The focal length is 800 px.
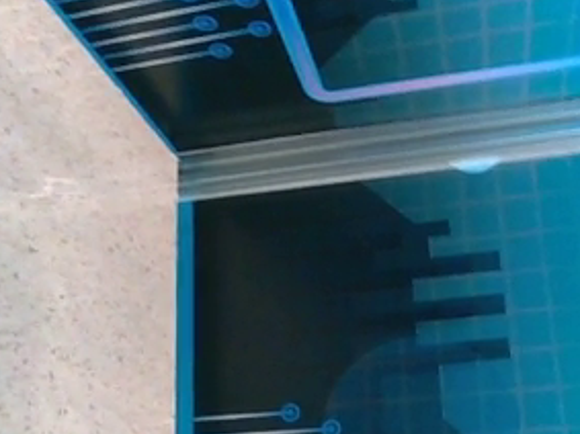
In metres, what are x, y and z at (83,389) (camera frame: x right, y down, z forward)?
(-0.142, 0.120, 0.547)

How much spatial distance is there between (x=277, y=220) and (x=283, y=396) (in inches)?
7.18

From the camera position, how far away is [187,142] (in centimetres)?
81.6

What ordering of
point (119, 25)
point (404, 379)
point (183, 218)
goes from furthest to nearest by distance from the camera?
point (183, 218)
point (404, 379)
point (119, 25)

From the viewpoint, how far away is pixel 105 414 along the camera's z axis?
0.575 metres

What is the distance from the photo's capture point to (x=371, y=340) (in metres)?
0.756

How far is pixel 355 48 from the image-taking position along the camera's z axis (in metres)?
0.684

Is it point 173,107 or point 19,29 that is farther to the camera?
point 173,107

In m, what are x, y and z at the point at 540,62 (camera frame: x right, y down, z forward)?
(0.218, -0.133, 0.705)

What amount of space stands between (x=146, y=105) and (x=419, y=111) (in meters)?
0.254

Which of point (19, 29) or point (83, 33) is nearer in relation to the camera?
point (19, 29)

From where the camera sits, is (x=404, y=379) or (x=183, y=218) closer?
(x=404, y=379)

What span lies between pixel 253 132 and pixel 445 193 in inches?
7.82

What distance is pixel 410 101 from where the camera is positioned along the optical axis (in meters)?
0.759

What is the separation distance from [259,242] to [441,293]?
0.638ft

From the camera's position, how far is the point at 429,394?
72.3 cm

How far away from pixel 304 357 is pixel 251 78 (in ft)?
0.865

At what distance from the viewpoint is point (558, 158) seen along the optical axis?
77.4 cm

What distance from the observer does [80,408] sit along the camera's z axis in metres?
0.543

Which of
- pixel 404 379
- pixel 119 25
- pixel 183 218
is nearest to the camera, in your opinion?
pixel 119 25

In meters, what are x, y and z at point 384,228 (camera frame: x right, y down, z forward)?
(0.094, 0.012, 0.795)

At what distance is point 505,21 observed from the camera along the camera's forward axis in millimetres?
656

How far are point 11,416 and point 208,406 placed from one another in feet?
1.082
